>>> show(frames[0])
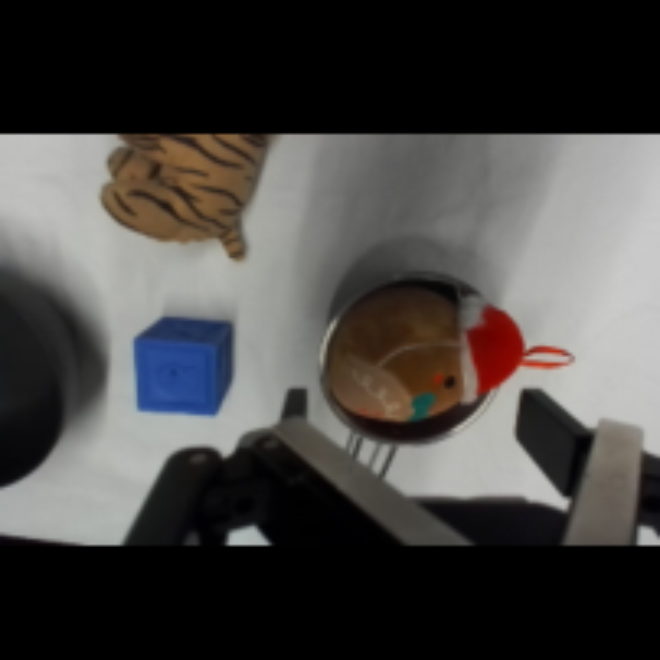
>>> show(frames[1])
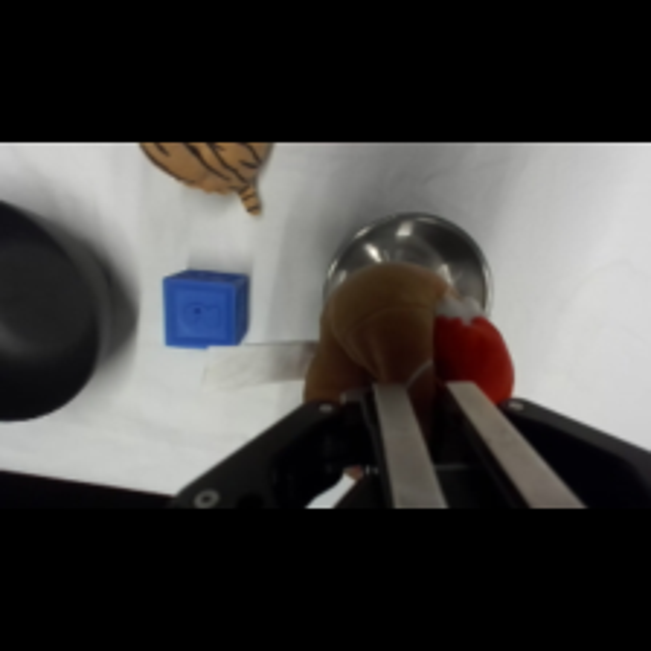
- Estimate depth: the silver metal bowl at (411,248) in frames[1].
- Approx. 29.0 cm.
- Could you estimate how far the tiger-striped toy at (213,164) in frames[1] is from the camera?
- Approx. 23.3 cm.
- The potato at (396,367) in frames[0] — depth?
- Approx. 23.9 cm.
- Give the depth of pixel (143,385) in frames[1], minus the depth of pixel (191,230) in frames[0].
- 9.2 cm.
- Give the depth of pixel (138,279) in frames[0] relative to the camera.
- Approx. 30.0 cm.
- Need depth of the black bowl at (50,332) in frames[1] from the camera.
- Approx. 31.8 cm.
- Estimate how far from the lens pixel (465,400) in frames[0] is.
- Approx. 25.4 cm.
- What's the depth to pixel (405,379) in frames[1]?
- Approx. 12.0 cm.
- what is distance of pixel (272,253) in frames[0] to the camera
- Approx. 29.6 cm.
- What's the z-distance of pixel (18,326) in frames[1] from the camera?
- Approx. 31.6 cm.
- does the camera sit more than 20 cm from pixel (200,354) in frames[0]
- Yep.
